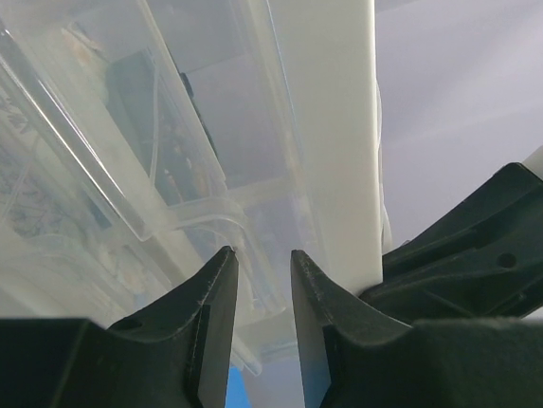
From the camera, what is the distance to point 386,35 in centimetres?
69.2

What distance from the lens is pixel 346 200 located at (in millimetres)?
149

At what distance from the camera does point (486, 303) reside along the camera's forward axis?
0.198 m

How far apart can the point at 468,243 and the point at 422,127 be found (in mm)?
532

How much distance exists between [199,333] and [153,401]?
22 mm

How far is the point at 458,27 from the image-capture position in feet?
2.232

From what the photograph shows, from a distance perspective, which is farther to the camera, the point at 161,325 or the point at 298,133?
the point at 298,133

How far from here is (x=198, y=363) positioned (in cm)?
6.6

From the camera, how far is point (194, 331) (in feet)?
0.235

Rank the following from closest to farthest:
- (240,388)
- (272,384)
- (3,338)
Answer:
(3,338) → (240,388) → (272,384)

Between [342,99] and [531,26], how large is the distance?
759 millimetres

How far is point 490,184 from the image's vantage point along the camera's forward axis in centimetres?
21.7

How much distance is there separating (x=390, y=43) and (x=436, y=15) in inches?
3.72

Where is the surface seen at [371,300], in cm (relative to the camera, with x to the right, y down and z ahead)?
(5.2, 5.0, 19.1)

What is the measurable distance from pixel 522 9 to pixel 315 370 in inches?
32.71

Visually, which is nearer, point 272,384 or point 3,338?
point 3,338

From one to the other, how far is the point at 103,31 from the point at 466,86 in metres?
0.707

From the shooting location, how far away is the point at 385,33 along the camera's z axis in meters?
0.692

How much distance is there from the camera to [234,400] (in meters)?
0.569

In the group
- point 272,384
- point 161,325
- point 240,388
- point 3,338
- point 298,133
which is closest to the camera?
point 3,338

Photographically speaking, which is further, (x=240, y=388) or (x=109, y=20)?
(x=240, y=388)

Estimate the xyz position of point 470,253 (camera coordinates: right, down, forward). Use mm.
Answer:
(107, 27, 199)

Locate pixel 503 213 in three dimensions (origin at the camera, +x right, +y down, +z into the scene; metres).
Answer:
(0.129, 0.006, 0.206)
